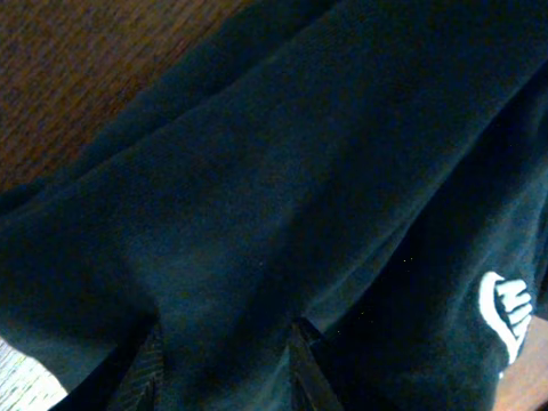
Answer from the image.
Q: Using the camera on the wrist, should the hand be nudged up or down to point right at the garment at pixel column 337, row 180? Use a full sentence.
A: Aiming the end effector at the garment at pixel column 337, row 180 requires, in the camera image, a move up.
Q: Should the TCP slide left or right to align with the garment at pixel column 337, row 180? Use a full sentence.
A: To center on the garment at pixel column 337, row 180, the arm must translate right.
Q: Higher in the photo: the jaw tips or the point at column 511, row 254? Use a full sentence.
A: In the photo, the point at column 511, row 254 appears higher than the jaw tips.
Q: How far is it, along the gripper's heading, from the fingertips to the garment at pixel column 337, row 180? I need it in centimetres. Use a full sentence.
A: The forward offset of the garment at pixel column 337, row 180 from the gripper's fingertips along the gripper's axis is 2.9 centimetres.
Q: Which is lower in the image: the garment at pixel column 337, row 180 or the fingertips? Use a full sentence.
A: The fingertips are lower in the image.
